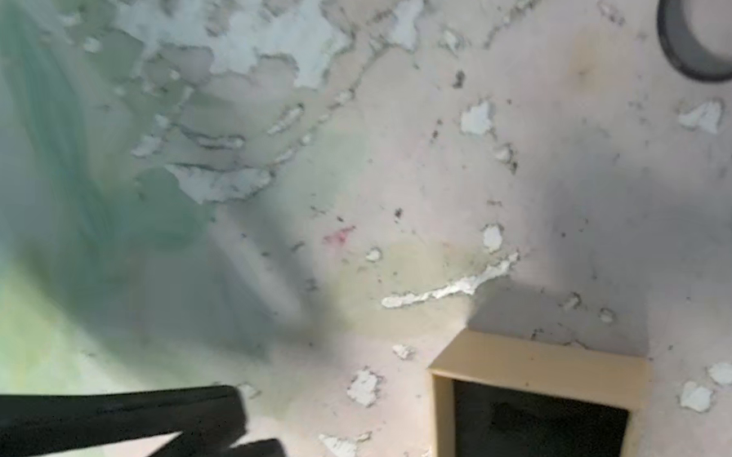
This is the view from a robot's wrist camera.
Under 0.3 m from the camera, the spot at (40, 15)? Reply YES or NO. YES.
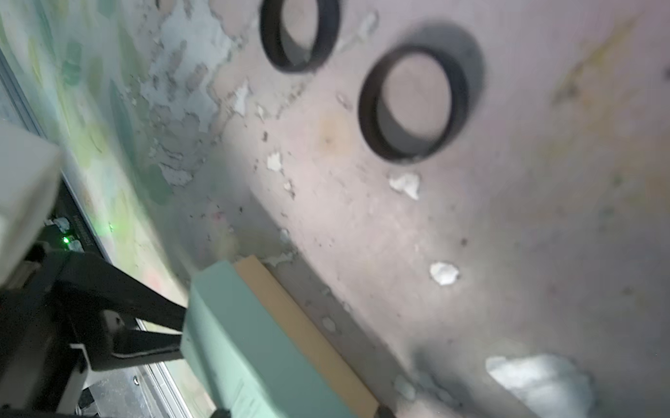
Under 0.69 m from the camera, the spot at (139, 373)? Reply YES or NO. YES.
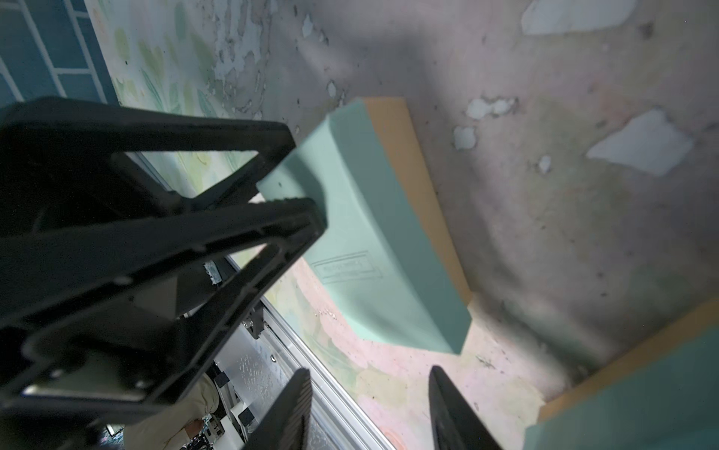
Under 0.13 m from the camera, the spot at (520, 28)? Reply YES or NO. YES.
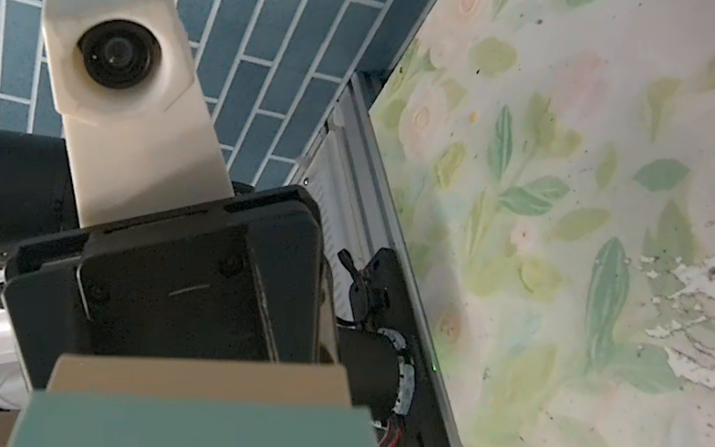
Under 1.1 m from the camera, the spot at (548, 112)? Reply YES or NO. YES.
